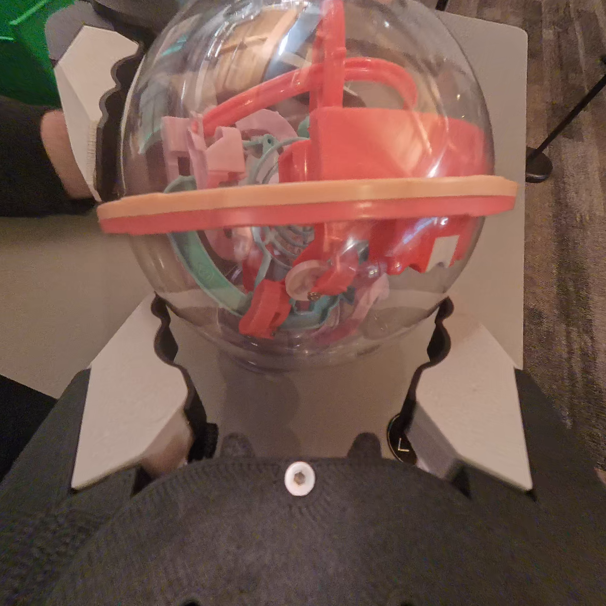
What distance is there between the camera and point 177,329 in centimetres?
20.7

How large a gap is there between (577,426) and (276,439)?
1.177m

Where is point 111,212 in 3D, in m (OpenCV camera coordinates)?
(-0.050, -0.023, 0.066)

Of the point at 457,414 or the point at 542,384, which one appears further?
the point at 542,384

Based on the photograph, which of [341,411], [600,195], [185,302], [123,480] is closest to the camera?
[123,480]

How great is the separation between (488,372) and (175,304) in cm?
10.5

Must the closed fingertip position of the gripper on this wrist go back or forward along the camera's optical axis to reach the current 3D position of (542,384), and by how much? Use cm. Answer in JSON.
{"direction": "forward", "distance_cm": 73.7}

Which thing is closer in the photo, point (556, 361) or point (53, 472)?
point (53, 472)

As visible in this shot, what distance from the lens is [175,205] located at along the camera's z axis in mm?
57

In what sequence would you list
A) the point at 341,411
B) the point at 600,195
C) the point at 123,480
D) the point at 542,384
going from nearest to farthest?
the point at 123,480, the point at 341,411, the point at 542,384, the point at 600,195

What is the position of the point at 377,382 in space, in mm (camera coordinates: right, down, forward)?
(57, 61, 196)

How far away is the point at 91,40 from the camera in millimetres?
115

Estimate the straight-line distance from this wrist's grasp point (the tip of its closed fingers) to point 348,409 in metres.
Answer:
0.105

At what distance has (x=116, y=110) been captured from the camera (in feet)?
0.331

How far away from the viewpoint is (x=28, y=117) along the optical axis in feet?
0.647

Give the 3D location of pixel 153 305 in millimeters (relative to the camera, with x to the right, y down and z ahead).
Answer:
(-62, 1, 106)

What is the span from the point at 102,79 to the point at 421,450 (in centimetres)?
17.5

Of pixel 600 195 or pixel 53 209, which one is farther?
pixel 600 195

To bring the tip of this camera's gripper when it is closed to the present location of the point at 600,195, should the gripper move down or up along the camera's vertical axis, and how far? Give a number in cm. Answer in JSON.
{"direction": "up", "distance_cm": 52.1}

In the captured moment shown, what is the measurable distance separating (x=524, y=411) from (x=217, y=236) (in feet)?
0.310

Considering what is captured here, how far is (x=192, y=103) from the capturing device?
2.80 inches

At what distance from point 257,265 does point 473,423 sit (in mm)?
70

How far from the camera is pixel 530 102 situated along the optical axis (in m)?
1.563

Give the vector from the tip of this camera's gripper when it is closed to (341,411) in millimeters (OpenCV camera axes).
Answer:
(28, 94, 34)

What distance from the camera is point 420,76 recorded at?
0.228 feet

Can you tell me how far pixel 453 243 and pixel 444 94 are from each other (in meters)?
0.041

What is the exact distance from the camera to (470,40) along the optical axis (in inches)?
16.20
